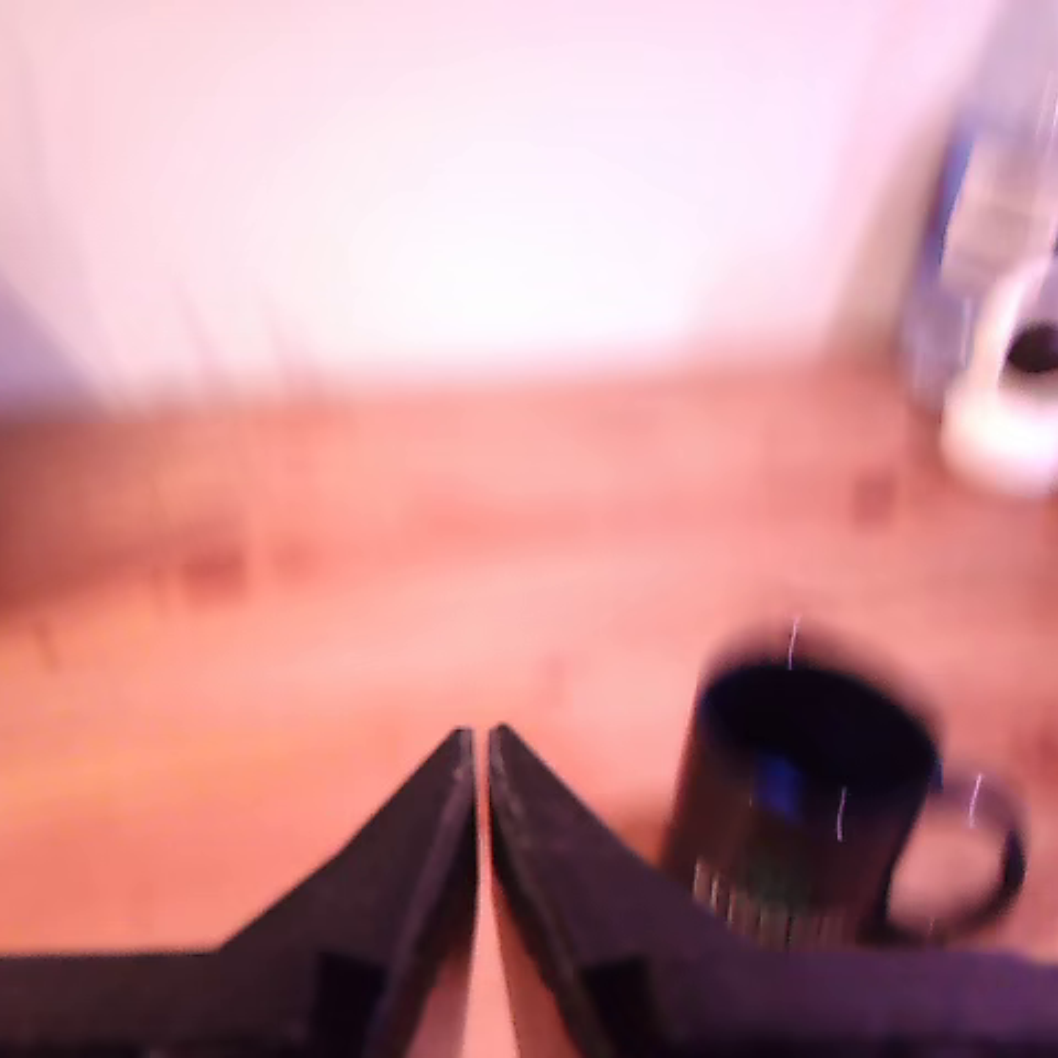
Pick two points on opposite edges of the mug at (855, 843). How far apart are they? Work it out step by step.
Physical size ≈ 12.9 cm
Edges: (693, 719), (968, 930)
Apparent size = √((968 − 693)² + (930 − 719)²) = 347 px
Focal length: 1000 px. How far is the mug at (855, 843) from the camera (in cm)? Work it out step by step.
Distance from the camera = focal length × physical size ÷ apparent size = 1000 × 12.9 ÷ 347 = 37.2 cm
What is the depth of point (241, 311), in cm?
71.8
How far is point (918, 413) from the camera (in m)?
0.761
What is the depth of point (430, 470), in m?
0.667
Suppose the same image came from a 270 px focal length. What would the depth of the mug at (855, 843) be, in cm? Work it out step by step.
Distance from the camera = focal length × physical size ÷ apparent size = 270 × 12.9 ÷ 347 = 10.0 cm
